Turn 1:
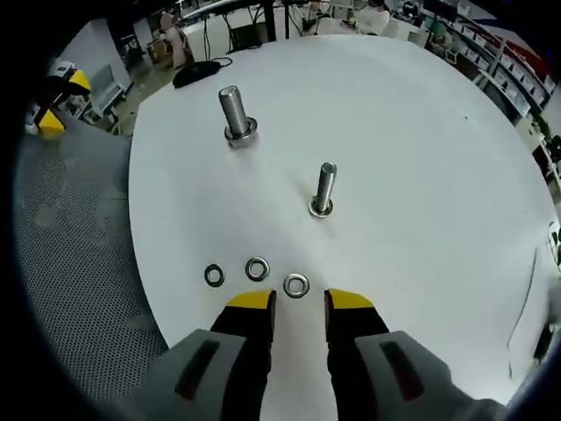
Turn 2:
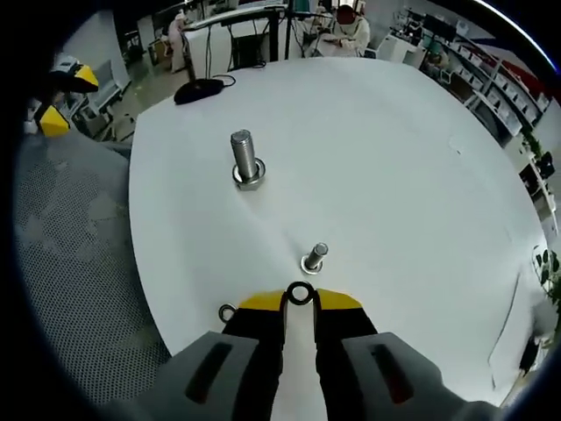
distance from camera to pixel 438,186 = 22.4 cm.
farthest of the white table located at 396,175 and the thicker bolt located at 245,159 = The white table.
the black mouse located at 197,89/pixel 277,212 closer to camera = Pixel 277,212.
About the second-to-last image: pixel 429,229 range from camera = 14.3 cm.
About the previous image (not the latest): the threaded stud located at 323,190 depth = 11.8 cm.
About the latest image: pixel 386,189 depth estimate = 21.3 cm.
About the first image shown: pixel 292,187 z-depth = 16.5 cm.
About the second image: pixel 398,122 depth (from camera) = 29.0 cm.
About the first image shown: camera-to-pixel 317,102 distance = 21.7 cm.
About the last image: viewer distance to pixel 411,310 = 14.7 cm.
